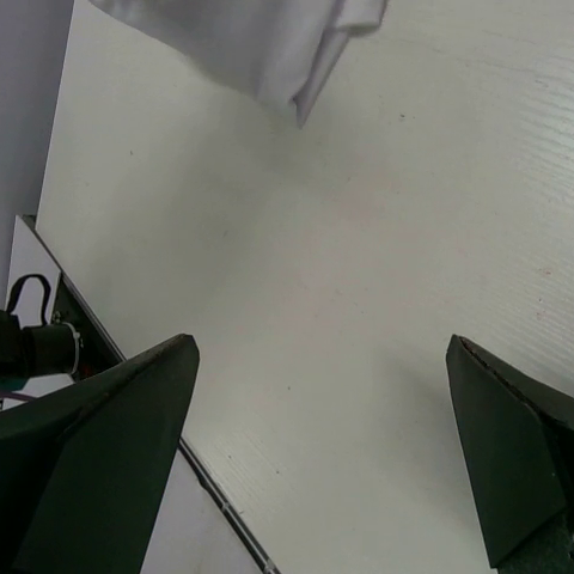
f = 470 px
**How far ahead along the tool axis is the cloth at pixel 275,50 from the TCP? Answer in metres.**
To be level with the cloth at pixel 275,50, the gripper must still advance 0.287 metres.

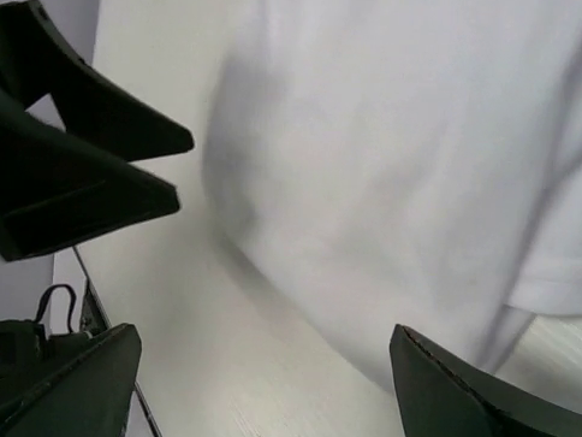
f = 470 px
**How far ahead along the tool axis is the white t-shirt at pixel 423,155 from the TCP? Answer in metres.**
To be level with the white t-shirt at pixel 423,155, the gripper must still advance 0.102 metres.

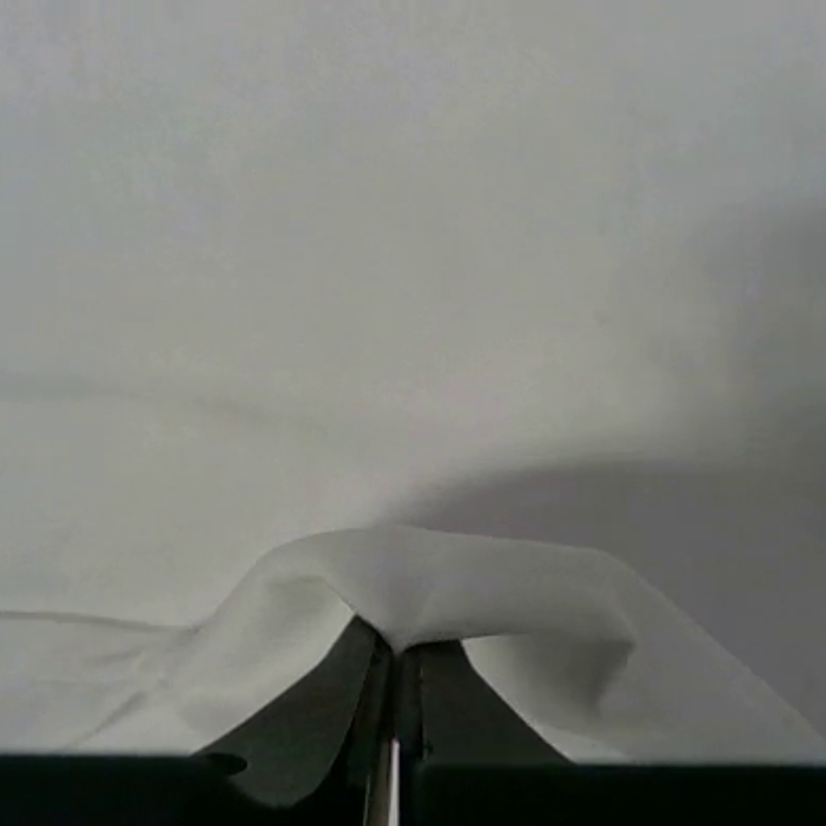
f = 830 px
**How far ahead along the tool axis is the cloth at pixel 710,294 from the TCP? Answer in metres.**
To be level with the cloth at pixel 710,294, the gripper must still advance 0.068 metres.

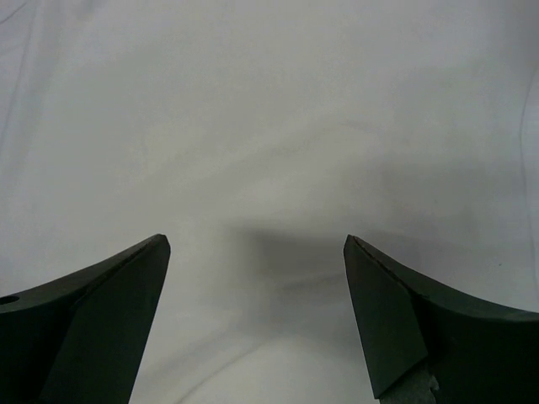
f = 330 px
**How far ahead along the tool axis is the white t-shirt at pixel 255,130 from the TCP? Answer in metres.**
To be level with the white t-shirt at pixel 255,130, the gripper must still advance 0.082 metres.

